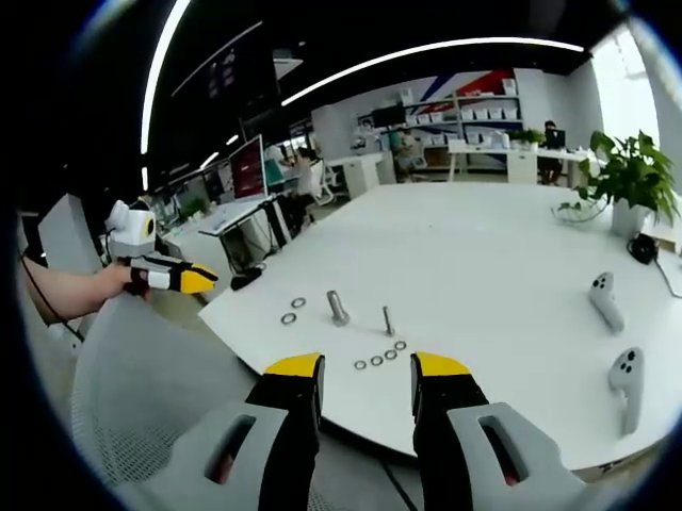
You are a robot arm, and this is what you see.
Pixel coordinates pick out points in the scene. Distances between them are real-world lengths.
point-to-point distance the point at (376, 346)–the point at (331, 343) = 8 cm
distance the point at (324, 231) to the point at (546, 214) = 83 cm
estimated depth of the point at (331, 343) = 36 cm
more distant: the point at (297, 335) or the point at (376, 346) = the point at (297, 335)
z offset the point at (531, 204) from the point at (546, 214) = 9 cm
